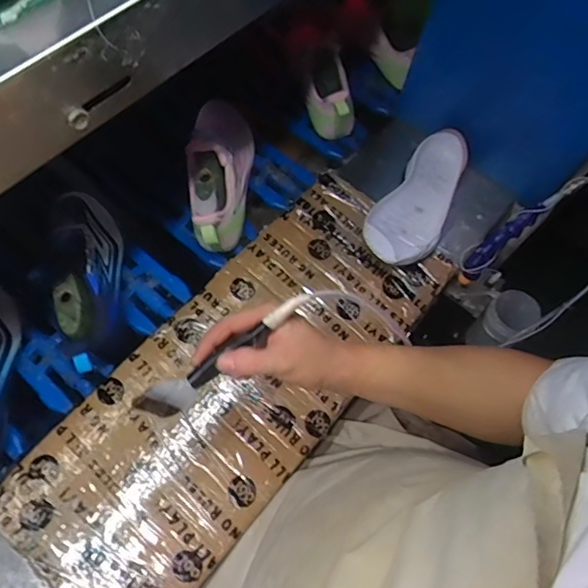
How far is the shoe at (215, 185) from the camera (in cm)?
70.3
